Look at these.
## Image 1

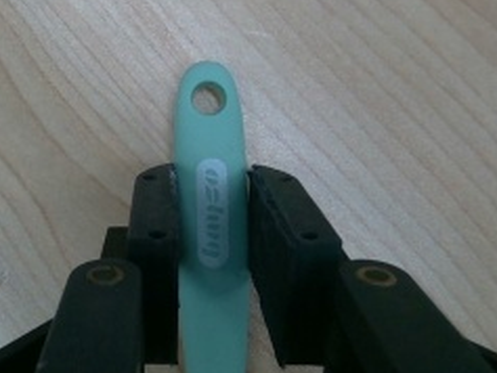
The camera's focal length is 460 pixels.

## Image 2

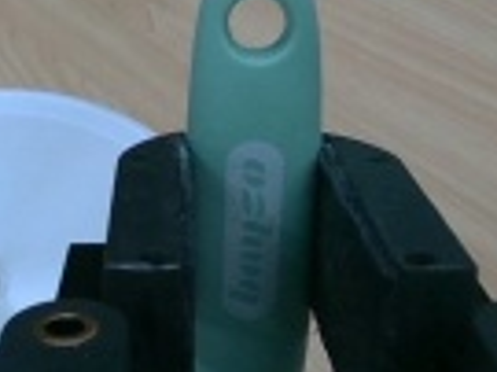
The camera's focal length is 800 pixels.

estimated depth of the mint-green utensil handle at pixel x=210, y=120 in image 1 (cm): 9.1
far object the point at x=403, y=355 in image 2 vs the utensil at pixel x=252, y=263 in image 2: utensil at pixel x=252, y=263 in image 2
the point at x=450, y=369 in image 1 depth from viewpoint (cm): 5.7
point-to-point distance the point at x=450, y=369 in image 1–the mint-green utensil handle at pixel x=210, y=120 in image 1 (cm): 5.7
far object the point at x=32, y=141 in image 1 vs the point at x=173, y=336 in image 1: point at x=32, y=141 in image 1
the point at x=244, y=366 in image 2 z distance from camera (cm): 11.7
